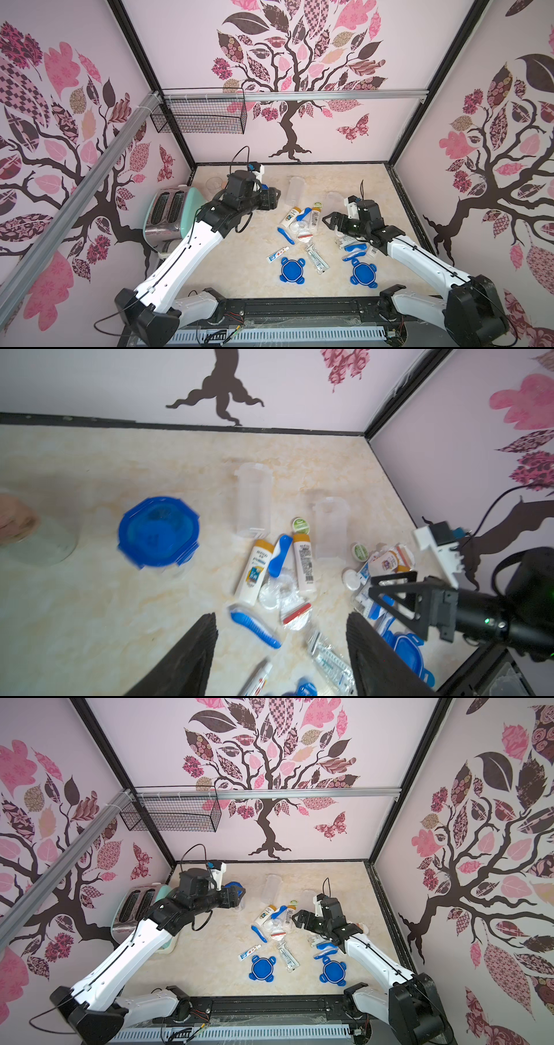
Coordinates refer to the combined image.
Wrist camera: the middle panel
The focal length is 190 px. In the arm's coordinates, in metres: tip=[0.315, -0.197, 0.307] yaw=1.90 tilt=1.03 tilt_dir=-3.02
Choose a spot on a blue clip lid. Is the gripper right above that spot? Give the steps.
Blue clip lid: pixel (158, 530)
Going straight down, the gripper lands at: (223, 633)
Gap right in the image ≈ -0.105 m
Gap up in the image ≈ 0.099 m
Image right, in the arm's axes = (cos(yaw), sin(yaw)) = (cos(1.90), sin(1.90)) = (-0.323, 0.946)
Image up, in the arm's axes = (-sin(yaw), cos(yaw)) = (-0.946, -0.323)
Move = gap right × image right + gap up × image up = -0.105 × (-0.323, 0.946) + 0.099 × (-0.946, -0.323) = (-0.060, -0.131) m
New position = tip + move = (0.315, -0.197) + (-0.060, -0.131) = (0.255, -0.328) m
Length of the move = √((-0.060)² + (-0.131)²) = 0.144 m
Lined up (within 0.02 m)? 0.144 ≥ 0.02, so no
